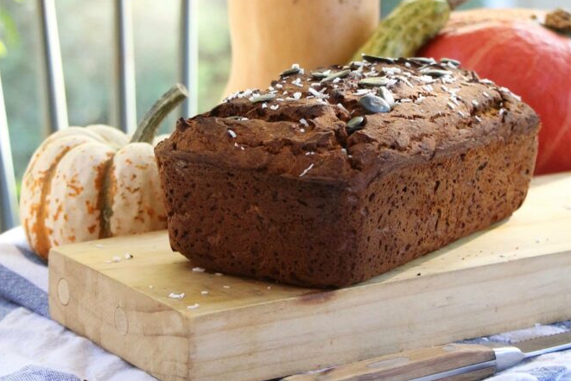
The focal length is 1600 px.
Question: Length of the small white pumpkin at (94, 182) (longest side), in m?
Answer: 0.106 m

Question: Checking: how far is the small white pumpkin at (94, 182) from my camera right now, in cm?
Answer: 81.8 cm

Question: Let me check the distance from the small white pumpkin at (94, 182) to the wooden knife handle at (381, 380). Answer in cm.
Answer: 20.7 cm

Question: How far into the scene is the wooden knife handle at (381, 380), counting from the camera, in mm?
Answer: 674 mm

